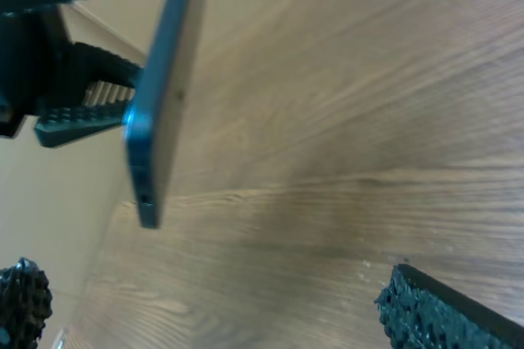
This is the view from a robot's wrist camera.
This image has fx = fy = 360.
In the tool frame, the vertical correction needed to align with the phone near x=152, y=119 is 3.7 cm up.
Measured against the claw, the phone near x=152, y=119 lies left.
